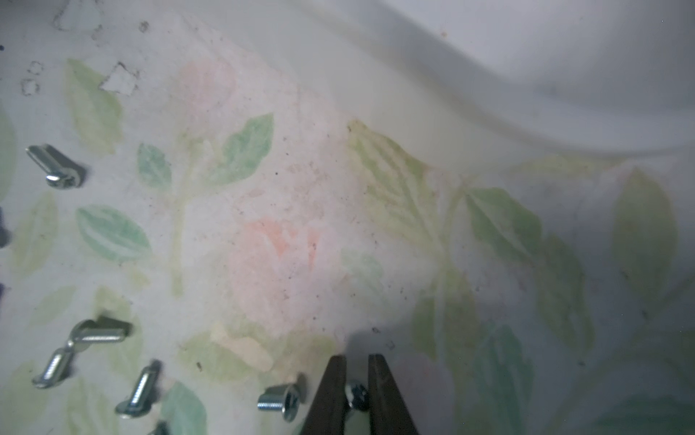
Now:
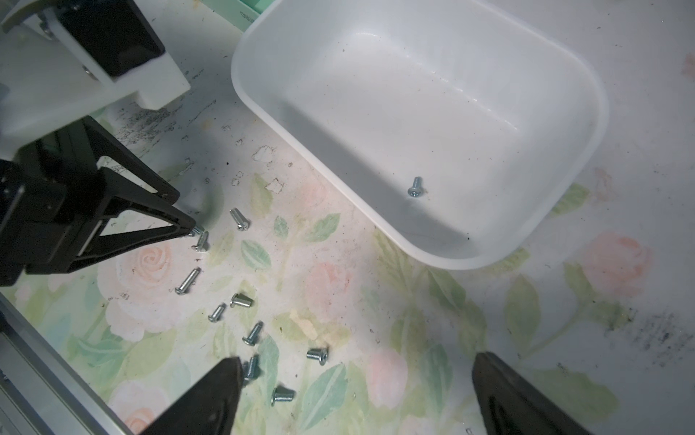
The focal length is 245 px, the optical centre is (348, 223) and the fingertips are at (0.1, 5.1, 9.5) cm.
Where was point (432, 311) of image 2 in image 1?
[483, 270]
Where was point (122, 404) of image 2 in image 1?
out of view
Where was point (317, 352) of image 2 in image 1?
[277, 395]
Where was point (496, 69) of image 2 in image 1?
out of view
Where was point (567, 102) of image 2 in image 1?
out of view
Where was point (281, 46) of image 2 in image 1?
out of view
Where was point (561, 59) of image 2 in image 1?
out of view
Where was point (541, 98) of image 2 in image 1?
out of view
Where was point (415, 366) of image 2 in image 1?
[466, 373]
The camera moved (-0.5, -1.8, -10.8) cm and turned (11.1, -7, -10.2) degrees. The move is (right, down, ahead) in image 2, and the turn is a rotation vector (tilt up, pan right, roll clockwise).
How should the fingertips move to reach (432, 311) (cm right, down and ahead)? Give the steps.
Same point in image 1: (483, 270)
Lens distortion: small
With the camera's turn undone = (483, 270) rotated by (-11.1, 7, 10.2) degrees = (520, 358)
Parallax in x = 520 - 432 = 88 px
Pixels from centre = 520 - 348 = 172 px
Depth = (focal length × move right - pixels from centre × move ahead) / parallax = (245 × (-0.5) - 172 × (-10.8)) / 88 = (-122.5 - (-1857.6)) / 88 = 1735.1 / 88 = 19.7 cm
Right of the camera ≈ 6.7 cm
Down from the camera ≈ 6.6 cm
From the fingertips = (right, down, depth) - fingertips = (6.7, 6.6, 19.7) - (0.1, 5.1, 9.5) = (6.6, 1.5, 10.2) cm
Between the fingers? no
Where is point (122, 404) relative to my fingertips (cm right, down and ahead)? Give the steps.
Same point in image 1: out of view, so can't triangulate
Depth by eye ≈ 21.3 cm
Right of the camera ≈ -19.8 cm
Down from the camera ≈ 14.6 cm
From the fingertips = (right, down, depth) - fingertips = (-19.8, 14.6, 21.3) - (0.1, 5.1, 9.5) = (-19.9, 9.5, 11.8) cm
Between the fingers? no
